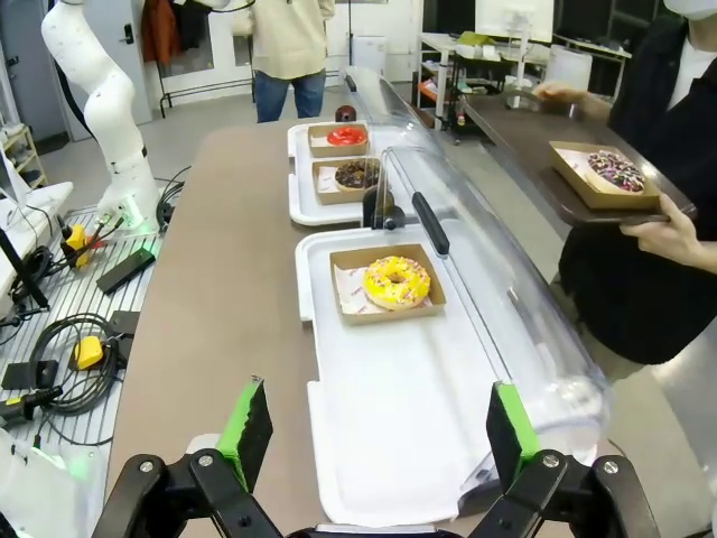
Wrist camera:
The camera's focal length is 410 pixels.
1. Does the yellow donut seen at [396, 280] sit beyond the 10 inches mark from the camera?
Yes.
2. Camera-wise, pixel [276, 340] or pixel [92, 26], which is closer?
Pixel [276, 340].
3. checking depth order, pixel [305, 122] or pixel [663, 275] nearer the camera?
Pixel [663, 275].
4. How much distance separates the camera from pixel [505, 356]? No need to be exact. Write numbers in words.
Eleven inches.
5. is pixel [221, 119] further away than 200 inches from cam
No.
